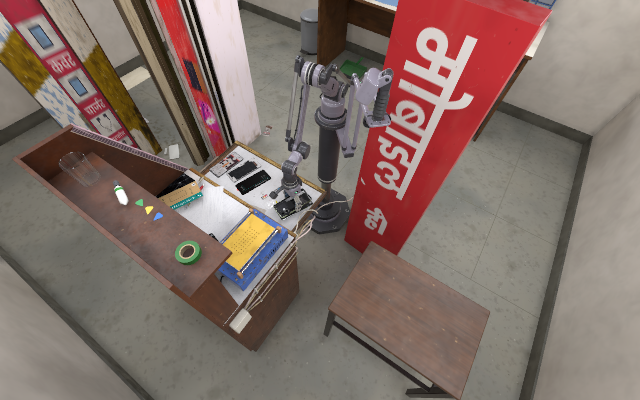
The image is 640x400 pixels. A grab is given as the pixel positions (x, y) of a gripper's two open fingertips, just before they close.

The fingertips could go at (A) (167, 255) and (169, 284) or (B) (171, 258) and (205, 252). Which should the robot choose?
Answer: B

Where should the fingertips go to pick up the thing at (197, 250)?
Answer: [[175, 264], [202, 243]]

